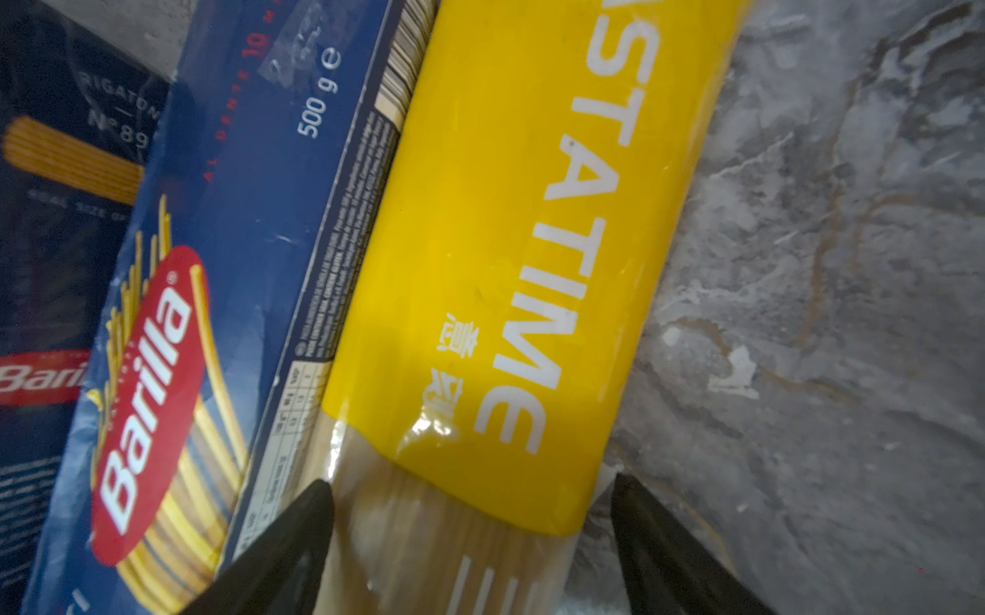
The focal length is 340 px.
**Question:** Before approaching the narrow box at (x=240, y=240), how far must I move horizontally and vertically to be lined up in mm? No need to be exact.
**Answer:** 58 mm left, 60 mm up

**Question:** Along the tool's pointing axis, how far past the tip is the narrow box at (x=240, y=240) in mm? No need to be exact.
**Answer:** 26 mm

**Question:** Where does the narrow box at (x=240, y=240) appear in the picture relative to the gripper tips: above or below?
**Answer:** above

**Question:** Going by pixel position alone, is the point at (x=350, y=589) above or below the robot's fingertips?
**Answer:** below

